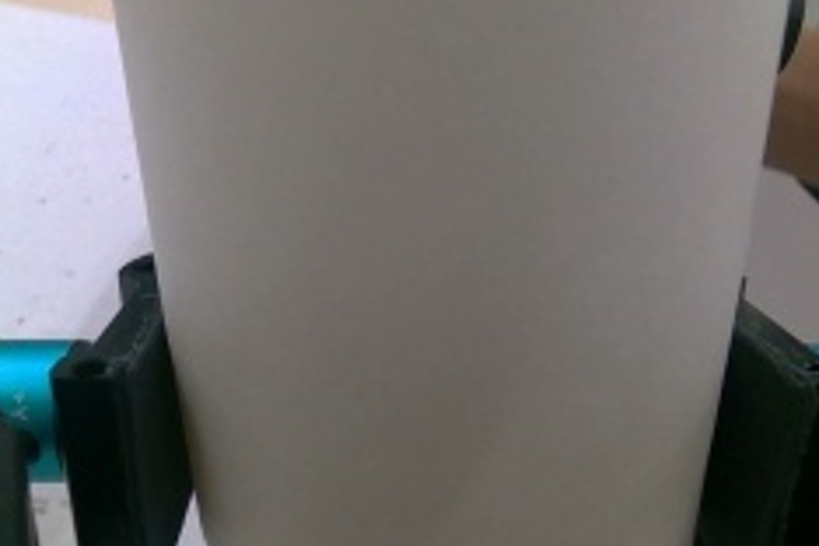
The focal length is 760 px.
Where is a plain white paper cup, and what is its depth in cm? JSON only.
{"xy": [449, 57], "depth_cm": 5.7}
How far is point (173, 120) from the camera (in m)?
0.067
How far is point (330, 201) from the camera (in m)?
0.062
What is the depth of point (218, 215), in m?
0.067
